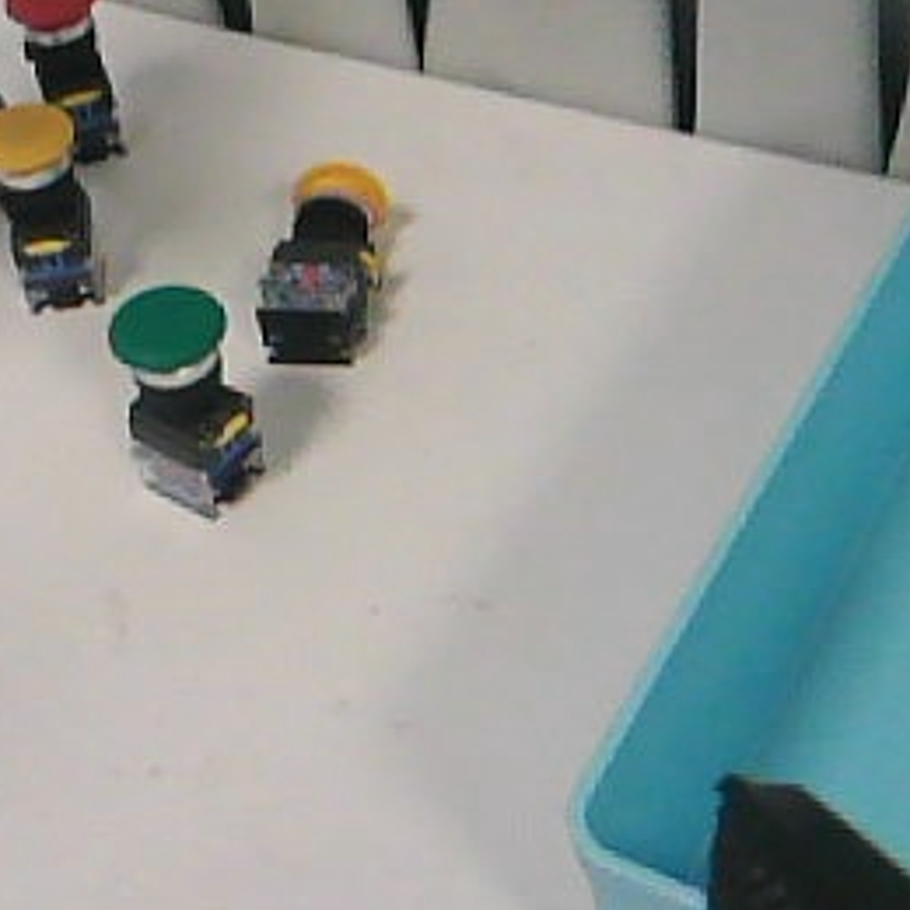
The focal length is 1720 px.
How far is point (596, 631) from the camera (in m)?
0.535
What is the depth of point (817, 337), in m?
0.611
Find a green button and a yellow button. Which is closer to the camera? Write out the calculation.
Green button: at (166, 330), depth ~ 54.8 cm
Yellow button: at (26, 138), depth ~ 62.6 cm
Comparison: 54.8 < 62.6
Closer to the camera: green button
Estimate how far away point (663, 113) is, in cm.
70.1
